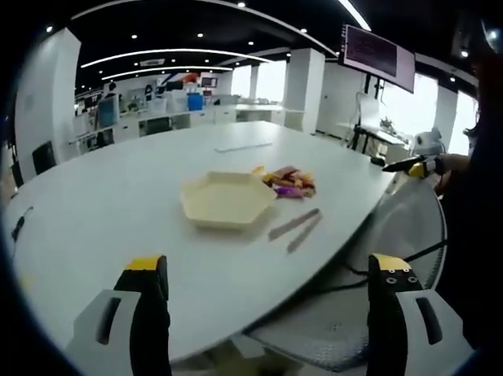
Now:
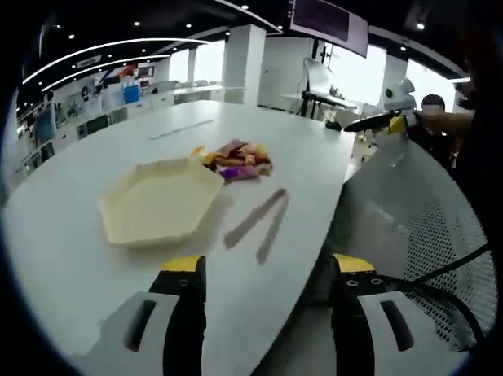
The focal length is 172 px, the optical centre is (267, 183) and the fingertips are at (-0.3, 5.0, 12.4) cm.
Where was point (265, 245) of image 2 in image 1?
[294, 244]
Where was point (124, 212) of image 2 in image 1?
[199, 202]
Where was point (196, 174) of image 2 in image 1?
[256, 187]
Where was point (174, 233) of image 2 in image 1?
[237, 221]
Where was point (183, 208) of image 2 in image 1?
[244, 209]
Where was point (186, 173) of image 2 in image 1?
[248, 185]
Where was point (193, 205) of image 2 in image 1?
[251, 208]
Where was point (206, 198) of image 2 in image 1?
[262, 204]
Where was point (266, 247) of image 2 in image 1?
[295, 245]
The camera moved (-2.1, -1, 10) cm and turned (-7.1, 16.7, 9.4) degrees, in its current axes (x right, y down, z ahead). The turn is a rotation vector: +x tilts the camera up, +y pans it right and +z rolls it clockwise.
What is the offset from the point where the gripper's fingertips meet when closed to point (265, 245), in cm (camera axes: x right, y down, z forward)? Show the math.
Same point in image 1: (294, 244)
Lens distortion: small
With the camera's turn undone = (294, 244) rotated by (7.1, -16.7, -9.4) degrees = (251, 219)
Shift in y = 219 − 245 = -26 px
Pixels from centre = 219 − 183 = 36 px
Depth = (focal length × move down − pixels from centre × move ahead) / shift = (172 × (-1) − 36 × 10) / (-26) = (-172 − 360) / (-26) = -532 / (-26) = 20.5 cm
Right of the camera ≈ -0.3 cm
Down from the camera ≈ 7.7 cm
Offset = (right, down, depth) − fingertips = (-0.3, 7.7, 20.5) − (-0.3, 5.0, 12.4) = (0.0, 2.7, 8.1) cm
Between the fingers? no
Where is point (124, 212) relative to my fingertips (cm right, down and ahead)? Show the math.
Same point in image 1: (199, 202)
Lens distortion: too large to triangulate
Depth by eye ≈ 19.8 cm
Right of the camera ≈ -22.5 cm
Down from the camera ≈ 4.5 cm
Offset = (right, down, depth) − fingertips = (-22.5, 4.5, 19.8) − (-0.3, 5.0, 12.4) = (-22.2, -0.5, 7.4) cm
Between the fingers? no
